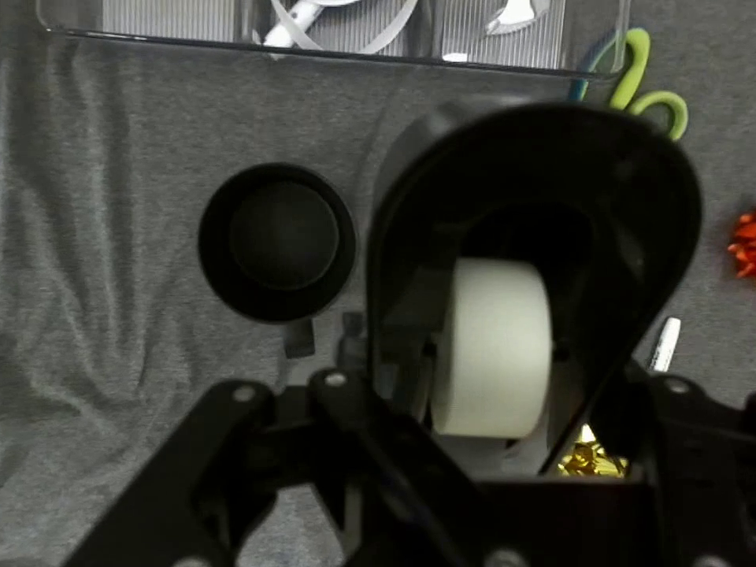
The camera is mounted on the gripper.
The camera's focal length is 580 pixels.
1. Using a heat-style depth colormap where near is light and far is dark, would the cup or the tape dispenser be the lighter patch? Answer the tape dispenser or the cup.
The tape dispenser.
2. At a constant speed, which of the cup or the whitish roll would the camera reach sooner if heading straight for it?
The whitish roll.
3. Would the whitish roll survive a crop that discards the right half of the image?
No.
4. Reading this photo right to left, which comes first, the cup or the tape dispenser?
The tape dispenser.
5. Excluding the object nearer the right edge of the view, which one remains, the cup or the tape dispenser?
The cup.
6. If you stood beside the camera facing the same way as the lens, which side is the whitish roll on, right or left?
Right.
